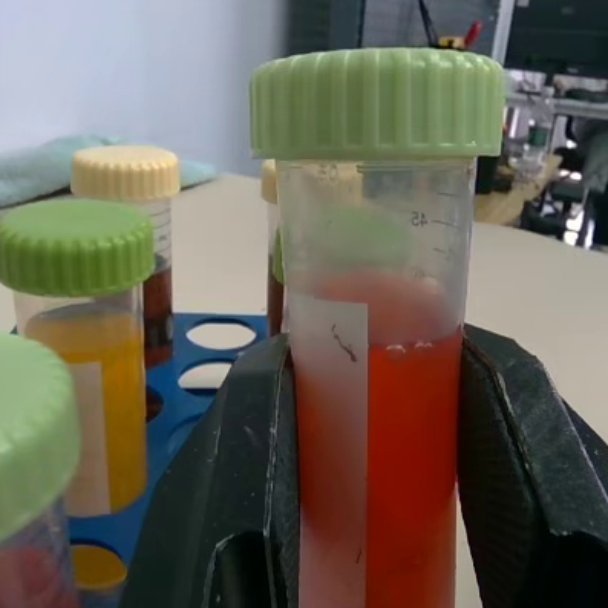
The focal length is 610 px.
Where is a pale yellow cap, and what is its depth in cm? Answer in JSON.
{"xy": [107, 172], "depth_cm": 18.8}
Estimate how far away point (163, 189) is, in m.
0.198
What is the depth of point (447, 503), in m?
0.085
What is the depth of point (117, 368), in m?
0.145
